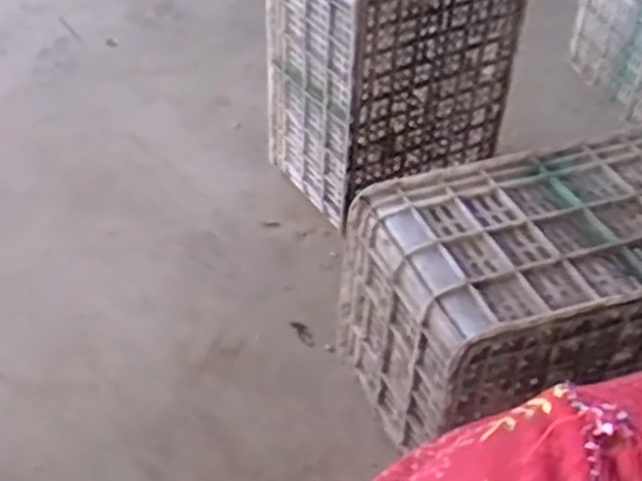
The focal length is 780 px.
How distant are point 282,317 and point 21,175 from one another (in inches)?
24.77

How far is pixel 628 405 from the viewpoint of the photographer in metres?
0.180

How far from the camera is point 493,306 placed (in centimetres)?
88.2

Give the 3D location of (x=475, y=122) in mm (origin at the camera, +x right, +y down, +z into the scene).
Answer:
(277, -216, 1437)

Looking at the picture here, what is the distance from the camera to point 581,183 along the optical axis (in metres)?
1.045

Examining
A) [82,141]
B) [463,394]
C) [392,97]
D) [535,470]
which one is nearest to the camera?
[535,470]

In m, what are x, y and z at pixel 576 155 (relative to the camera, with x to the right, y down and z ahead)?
(0.340, -0.116, 1.084)

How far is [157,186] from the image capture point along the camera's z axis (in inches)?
56.82

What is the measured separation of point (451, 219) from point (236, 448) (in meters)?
0.439

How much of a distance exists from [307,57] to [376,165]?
0.732ft

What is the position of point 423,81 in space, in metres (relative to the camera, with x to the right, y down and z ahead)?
(0.167, -0.265, 1.309)

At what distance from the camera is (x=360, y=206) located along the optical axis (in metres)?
1.026

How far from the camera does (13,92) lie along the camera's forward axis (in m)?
1.813

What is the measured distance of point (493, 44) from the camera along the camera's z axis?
1325 mm

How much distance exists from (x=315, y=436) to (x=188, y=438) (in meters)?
0.189

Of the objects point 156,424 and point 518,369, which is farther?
point 156,424

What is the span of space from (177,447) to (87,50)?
4.320ft

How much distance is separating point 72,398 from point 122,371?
0.090 metres

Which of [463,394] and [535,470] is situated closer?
[535,470]

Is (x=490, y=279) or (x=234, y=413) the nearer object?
(x=490, y=279)

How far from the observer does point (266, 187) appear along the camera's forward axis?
156.4 cm

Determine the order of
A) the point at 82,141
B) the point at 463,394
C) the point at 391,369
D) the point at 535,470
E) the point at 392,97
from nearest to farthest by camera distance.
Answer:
the point at 535,470 < the point at 463,394 < the point at 391,369 < the point at 392,97 < the point at 82,141

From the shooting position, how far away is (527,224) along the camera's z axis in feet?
3.244
